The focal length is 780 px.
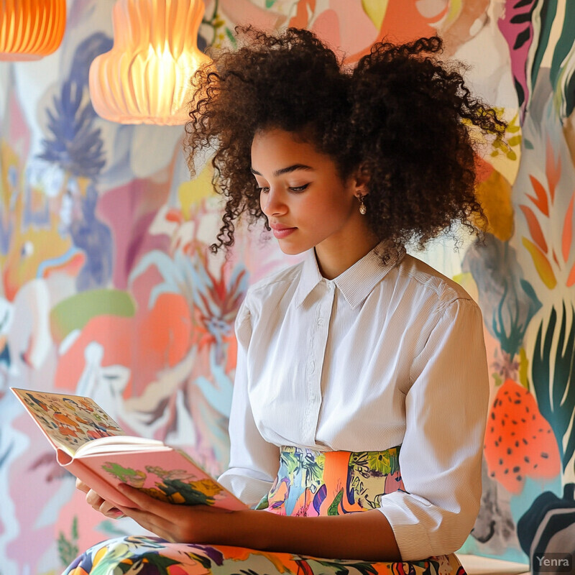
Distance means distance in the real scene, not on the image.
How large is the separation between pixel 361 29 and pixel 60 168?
1.04 metres

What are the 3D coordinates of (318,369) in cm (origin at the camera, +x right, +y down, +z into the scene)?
(6, 16, 156)

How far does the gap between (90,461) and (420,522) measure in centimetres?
57

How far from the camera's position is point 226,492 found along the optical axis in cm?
119

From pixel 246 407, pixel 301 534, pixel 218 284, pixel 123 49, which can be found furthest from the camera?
pixel 218 284

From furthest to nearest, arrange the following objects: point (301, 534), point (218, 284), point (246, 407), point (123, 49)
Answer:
1. point (218, 284)
2. point (123, 49)
3. point (246, 407)
4. point (301, 534)

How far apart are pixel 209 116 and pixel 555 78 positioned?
792 millimetres

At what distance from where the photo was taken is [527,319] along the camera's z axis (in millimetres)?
1874

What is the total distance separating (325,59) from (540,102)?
559 mm

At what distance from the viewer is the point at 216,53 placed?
2426 mm

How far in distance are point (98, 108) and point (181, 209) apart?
19.0 inches

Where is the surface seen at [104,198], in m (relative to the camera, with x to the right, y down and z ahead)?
(-0.59, -0.29, 2.52)

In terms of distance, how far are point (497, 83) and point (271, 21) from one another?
2.44 feet

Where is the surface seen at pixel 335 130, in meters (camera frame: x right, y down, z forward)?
(0.09, -0.30, 1.50)

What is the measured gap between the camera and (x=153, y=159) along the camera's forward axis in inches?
99.1

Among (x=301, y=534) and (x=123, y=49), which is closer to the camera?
(x=301, y=534)

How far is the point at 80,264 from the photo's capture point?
2521mm

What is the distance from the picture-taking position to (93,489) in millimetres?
1267

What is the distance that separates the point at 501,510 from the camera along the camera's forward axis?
1.92 meters

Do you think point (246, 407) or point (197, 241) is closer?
point (246, 407)

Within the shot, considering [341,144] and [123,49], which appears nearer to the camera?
[341,144]

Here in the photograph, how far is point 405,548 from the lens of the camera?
1316 mm

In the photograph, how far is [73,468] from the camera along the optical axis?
1145 mm
